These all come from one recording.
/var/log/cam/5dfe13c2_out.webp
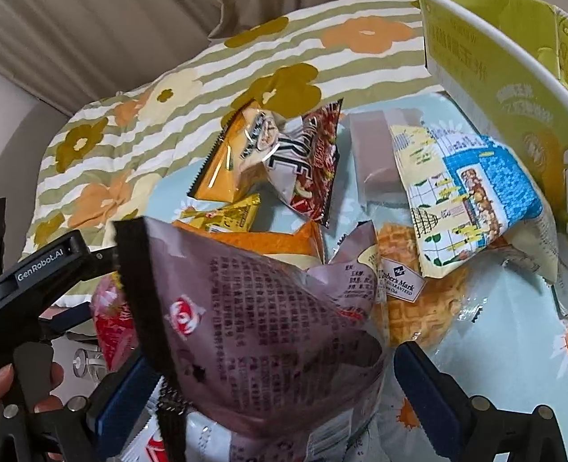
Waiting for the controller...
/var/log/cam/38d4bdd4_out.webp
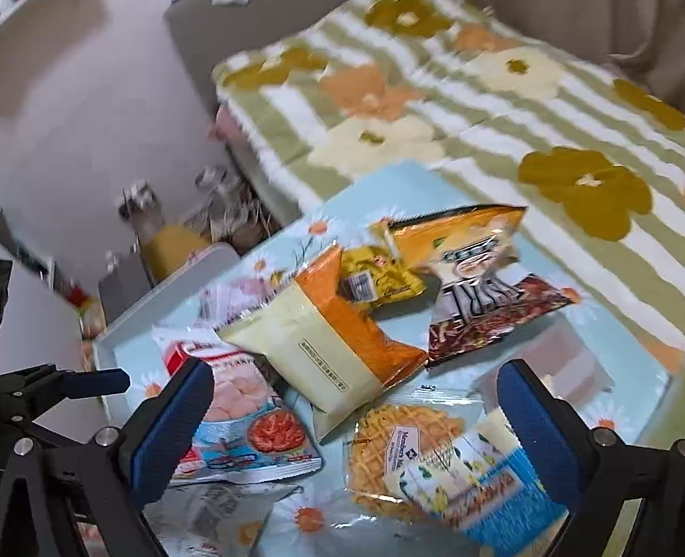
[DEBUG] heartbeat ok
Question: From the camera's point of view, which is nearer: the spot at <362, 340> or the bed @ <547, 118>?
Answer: the spot at <362, 340>

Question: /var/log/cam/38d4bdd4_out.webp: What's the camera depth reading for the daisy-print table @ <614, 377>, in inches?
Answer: 8.4 inches

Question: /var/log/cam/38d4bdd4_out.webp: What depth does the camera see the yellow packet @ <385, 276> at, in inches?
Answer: 10.7 inches

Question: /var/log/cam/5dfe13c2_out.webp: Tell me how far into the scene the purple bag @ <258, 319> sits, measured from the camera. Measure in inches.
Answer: 2.9 inches

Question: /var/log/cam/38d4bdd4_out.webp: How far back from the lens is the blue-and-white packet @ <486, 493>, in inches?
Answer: 5.6 inches

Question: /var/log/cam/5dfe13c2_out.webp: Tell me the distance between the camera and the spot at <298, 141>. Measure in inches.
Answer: 8.0 inches

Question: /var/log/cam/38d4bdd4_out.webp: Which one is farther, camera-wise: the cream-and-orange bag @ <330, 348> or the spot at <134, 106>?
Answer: the spot at <134, 106>

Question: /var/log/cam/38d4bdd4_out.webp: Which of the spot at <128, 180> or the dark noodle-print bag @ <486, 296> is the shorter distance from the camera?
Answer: the dark noodle-print bag @ <486, 296>

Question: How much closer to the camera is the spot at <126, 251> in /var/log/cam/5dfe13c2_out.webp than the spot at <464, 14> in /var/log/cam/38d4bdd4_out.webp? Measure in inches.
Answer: 35.3 inches

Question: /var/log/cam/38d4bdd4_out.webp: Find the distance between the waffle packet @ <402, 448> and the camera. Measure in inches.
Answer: 8.3 inches

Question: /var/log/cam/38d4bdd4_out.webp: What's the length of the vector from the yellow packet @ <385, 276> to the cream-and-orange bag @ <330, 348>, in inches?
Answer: 3.4 inches

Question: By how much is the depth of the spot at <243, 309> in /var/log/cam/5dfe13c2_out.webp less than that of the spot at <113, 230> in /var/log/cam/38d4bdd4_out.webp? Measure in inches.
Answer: 45.5 inches

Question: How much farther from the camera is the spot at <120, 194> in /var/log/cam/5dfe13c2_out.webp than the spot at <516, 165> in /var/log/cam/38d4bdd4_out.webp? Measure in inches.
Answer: 4.5 inches

